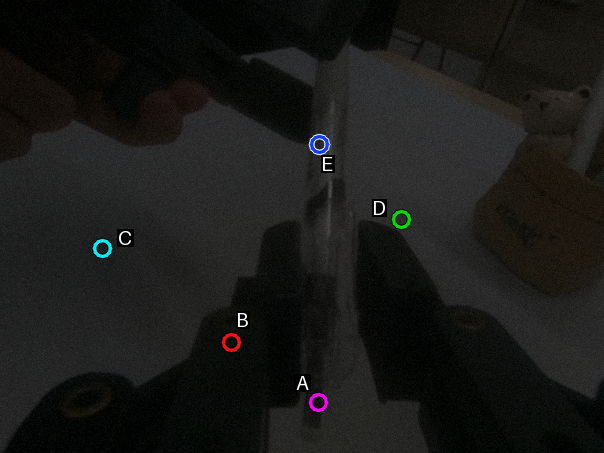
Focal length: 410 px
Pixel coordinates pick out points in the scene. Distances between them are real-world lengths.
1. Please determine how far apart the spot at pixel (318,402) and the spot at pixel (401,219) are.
22.4 cm.
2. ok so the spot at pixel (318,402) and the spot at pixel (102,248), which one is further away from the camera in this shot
The spot at pixel (102,248).
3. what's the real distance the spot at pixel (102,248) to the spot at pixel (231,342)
20.3 cm.
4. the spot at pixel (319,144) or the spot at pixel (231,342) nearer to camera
The spot at pixel (231,342).
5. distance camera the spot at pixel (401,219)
28.8 cm.
